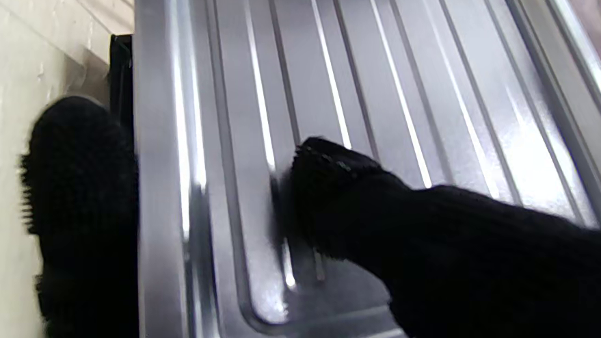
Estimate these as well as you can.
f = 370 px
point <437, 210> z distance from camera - 0.069 m.
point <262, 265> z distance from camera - 0.103 m.
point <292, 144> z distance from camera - 0.123 m.
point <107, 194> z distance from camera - 0.079 m.
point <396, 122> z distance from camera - 0.139 m.
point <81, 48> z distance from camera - 0.275 m.
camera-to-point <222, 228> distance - 0.104 m.
